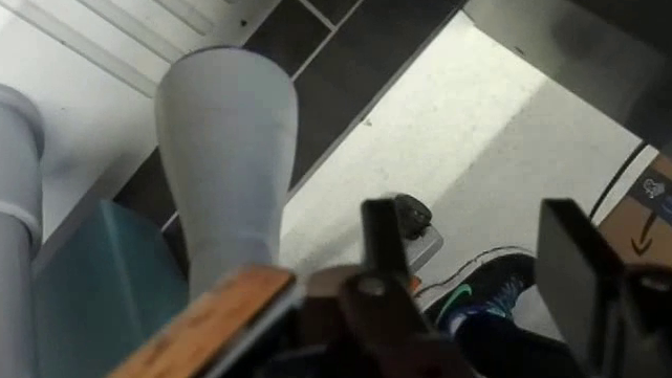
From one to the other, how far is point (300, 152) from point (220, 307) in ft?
0.552

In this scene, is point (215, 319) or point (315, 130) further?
point (315, 130)

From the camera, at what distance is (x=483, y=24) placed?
0.783 ft

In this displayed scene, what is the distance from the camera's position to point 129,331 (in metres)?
0.255

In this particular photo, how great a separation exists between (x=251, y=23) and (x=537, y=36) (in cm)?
17.7

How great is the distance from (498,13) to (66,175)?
21.6 centimetres

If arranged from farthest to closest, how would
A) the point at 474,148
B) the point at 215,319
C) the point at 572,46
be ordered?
the point at 474,148 > the point at 572,46 > the point at 215,319

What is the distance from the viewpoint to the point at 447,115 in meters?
0.283

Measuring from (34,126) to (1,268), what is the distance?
9.0cm

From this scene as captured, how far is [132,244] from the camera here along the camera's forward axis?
296 millimetres

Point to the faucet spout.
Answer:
[230,135]

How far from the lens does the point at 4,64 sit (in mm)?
300

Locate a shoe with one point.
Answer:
(485, 287)

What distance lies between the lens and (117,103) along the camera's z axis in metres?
0.327

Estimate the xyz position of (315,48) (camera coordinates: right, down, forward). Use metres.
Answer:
(-0.008, -0.055, 0.302)

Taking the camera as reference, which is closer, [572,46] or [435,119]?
[572,46]

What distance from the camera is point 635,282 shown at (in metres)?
0.130

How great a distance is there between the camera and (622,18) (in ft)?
0.393

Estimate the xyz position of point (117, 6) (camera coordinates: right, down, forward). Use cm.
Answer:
(-8.6, -7.2, 30.4)
